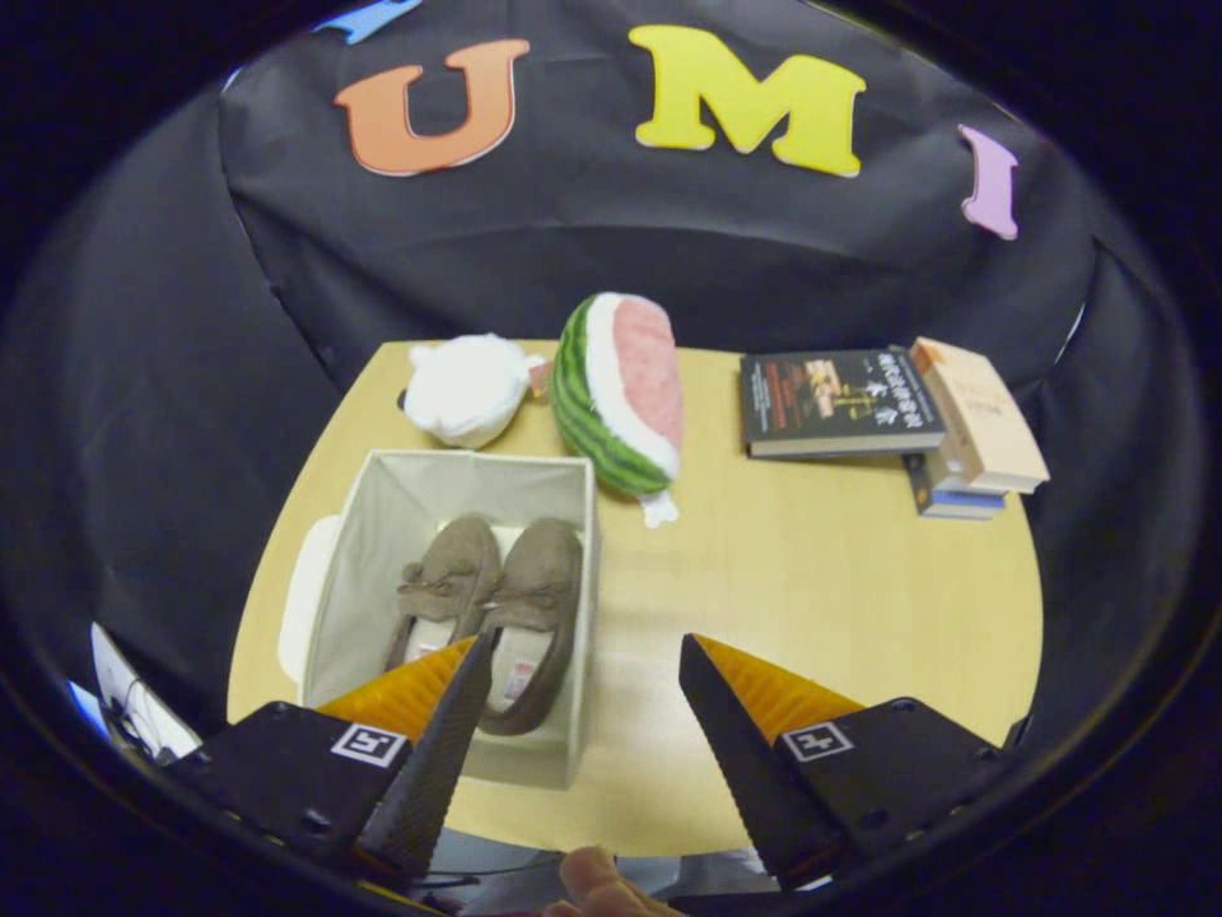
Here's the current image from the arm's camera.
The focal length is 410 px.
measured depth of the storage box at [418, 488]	0.351 m
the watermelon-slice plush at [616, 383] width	0.133 m
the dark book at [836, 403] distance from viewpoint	0.454 m
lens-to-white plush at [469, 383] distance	0.459 m
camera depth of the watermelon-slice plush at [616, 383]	0.398 m
